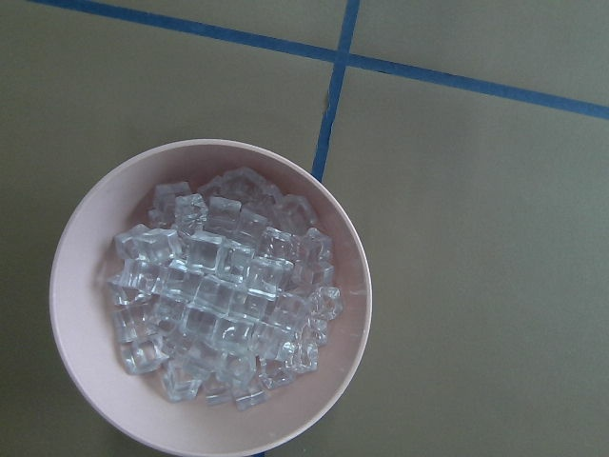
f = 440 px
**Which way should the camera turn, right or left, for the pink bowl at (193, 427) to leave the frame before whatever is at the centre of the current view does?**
right

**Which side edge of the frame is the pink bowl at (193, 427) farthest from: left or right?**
right

